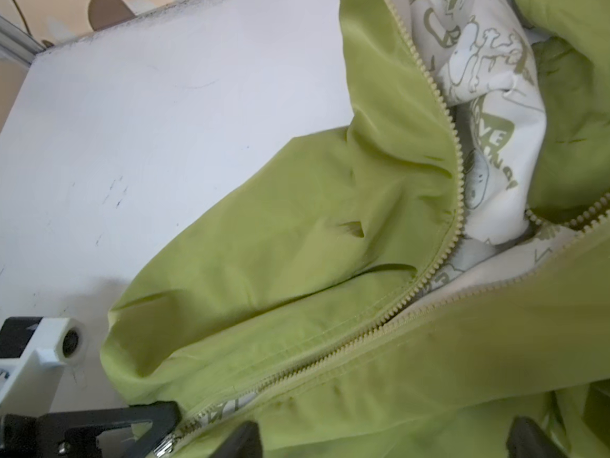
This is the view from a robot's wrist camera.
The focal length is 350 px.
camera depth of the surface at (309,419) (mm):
197
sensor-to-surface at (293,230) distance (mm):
282
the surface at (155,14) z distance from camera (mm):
547
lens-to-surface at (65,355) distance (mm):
326
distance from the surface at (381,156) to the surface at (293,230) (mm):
86
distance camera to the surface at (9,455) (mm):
258
